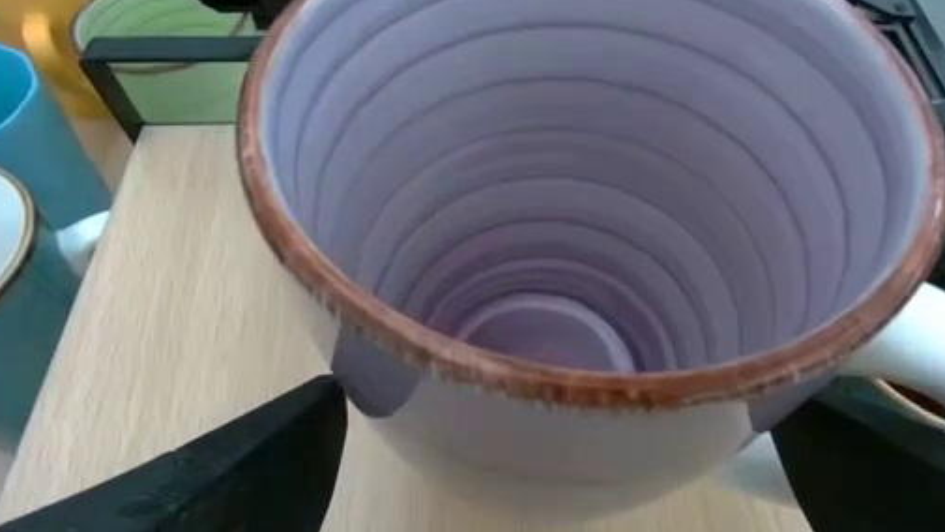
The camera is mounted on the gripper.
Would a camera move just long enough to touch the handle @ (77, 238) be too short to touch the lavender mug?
No.
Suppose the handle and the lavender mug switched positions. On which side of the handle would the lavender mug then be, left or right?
Left.
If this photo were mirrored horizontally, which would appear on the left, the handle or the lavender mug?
The lavender mug.
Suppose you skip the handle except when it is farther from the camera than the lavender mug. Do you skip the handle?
No.
